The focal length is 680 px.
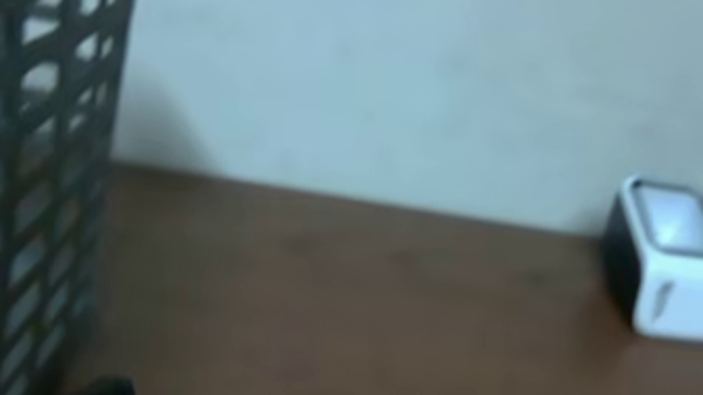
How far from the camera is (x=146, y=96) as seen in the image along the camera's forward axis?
635mm

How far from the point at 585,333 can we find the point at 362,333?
17.0 centimetres

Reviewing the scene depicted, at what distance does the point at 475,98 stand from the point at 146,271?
309 mm

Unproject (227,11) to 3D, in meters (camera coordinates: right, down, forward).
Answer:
(-0.103, -0.160, 0.596)

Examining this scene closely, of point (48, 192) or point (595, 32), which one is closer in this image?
point (48, 192)

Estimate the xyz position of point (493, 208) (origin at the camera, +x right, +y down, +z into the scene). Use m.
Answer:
(0.140, 0.011, 0.650)

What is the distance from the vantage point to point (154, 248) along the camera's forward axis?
530 mm

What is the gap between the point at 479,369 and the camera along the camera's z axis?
1.453ft

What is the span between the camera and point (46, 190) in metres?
0.283

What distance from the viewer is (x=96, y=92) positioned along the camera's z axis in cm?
31.6

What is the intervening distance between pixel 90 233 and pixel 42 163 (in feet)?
0.302

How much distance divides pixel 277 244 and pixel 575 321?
243 mm

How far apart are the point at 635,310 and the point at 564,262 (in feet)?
0.347

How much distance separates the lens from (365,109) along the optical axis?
620 mm

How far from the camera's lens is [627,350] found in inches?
18.85

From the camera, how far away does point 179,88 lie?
0.629 m

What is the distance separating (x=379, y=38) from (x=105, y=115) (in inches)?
12.08

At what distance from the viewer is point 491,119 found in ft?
2.010

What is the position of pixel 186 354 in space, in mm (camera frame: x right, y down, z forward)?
(-96, 93, 426)

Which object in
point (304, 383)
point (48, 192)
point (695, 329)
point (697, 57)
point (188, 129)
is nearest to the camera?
point (48, 192)

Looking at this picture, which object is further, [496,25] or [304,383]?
[496,25]

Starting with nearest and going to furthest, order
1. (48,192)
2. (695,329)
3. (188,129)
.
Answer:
(48,192) → (695,329) → (188,129)

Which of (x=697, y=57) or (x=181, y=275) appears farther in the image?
(x=697, y=57)
